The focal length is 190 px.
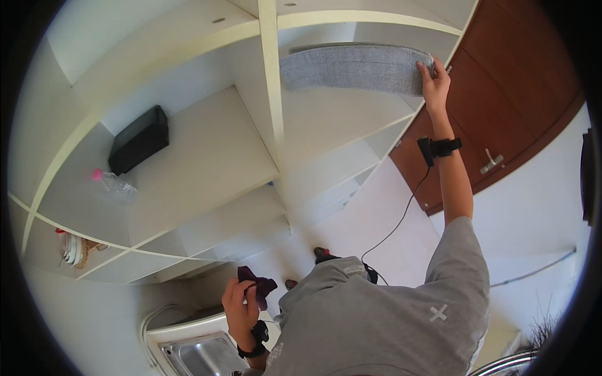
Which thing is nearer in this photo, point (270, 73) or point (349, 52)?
point (270, 73)

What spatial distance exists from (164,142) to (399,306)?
2.165 ft

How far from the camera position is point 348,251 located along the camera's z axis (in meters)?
1.466

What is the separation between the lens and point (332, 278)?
1.736 ft

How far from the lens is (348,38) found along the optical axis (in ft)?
1.883

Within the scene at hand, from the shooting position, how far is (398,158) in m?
1.712

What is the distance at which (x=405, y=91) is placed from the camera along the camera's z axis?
0.360 m

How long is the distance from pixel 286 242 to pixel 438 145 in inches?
46.65

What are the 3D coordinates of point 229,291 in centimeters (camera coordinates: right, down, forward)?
(-13.1, 20.4, 28.5)

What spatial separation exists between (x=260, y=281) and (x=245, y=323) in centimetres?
9.4

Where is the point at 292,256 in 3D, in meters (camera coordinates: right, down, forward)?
(-0.075, 0.584, 1.349)

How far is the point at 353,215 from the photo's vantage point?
1489 millimetres

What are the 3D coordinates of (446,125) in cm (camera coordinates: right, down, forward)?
(29.6, -10.8, 30.7)

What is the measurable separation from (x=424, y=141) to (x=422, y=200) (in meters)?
1.470

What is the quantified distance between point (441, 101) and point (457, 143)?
9.4 cm

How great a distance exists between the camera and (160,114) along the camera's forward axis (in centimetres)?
42.8

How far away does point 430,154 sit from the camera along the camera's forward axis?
365 mm

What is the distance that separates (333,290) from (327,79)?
20.88 inches

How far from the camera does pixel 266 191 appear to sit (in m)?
0.735
